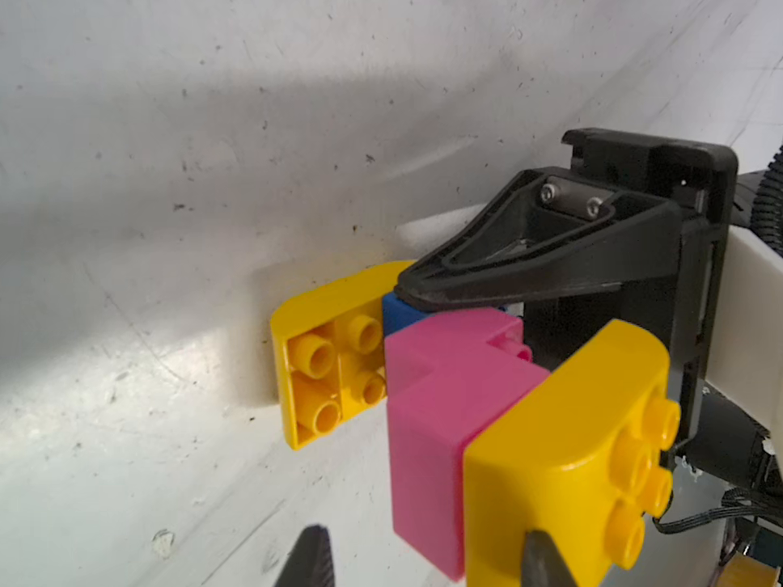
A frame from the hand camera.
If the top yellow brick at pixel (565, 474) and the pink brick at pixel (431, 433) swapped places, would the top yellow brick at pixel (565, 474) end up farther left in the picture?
yes
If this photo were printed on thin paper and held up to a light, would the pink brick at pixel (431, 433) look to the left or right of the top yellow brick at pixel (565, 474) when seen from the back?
right
